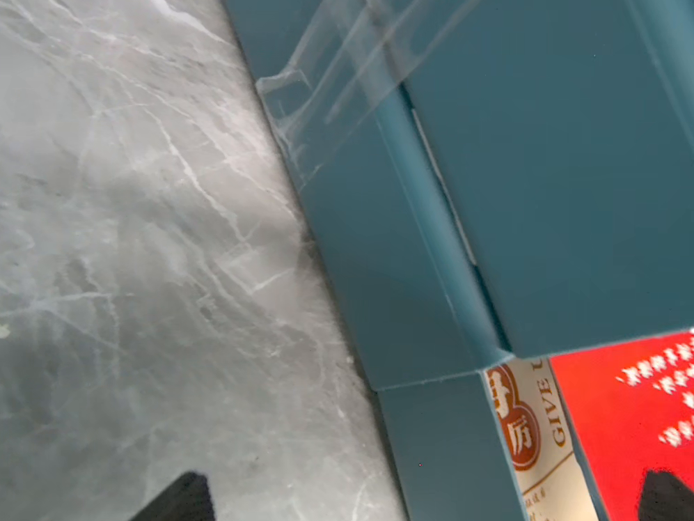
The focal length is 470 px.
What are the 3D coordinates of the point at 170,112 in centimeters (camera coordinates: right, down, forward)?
(-6.3, -5.2, 18.6)

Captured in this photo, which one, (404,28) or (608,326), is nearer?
(608,326)

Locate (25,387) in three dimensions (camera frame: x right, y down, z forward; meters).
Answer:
(-0.084, 0.031, 0.146)

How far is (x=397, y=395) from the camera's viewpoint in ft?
0.568

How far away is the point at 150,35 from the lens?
19.1 centimetres

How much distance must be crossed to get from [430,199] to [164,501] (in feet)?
0.283

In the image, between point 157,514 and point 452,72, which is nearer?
point 157,514

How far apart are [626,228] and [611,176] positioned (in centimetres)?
1.0

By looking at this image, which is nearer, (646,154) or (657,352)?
(646,154)

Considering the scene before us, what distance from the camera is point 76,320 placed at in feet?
0.510

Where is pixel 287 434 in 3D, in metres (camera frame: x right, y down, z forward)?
(-0.019, 0.056, 0.173)

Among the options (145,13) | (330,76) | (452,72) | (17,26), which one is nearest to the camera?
(452,72)

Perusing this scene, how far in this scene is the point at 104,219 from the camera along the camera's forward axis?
16.6cm

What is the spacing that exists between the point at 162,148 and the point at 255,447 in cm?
10.3

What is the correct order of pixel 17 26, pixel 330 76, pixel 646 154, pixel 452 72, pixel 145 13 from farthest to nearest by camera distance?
pixel 145 13 > pixel 17 26 > pixel 330 76 > pixel 452 72 > pixel 646 154

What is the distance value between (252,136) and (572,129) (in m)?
0.140

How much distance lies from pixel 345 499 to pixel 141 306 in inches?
3.69

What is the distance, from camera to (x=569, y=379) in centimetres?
14.5

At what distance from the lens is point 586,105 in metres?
0.085

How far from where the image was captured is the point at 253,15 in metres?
0.180

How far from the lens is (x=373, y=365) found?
17.7 centimetres

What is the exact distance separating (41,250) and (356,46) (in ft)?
0.354

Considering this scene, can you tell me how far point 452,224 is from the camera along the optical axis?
0.127 meters
